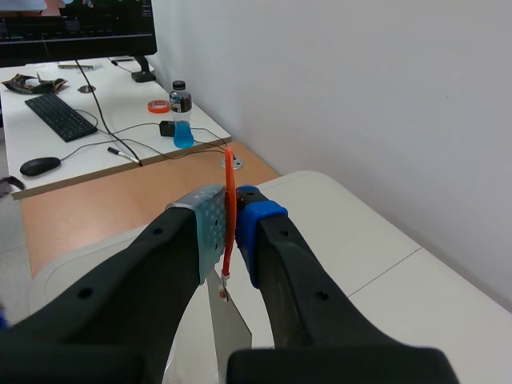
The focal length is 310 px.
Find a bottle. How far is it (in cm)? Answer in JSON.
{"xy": [180, 96], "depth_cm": 96.2}
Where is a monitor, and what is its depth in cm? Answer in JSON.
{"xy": [42, 31], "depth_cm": 109.5}
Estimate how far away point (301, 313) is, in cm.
6.1
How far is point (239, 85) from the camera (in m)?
1.039
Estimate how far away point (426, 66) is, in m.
0.547
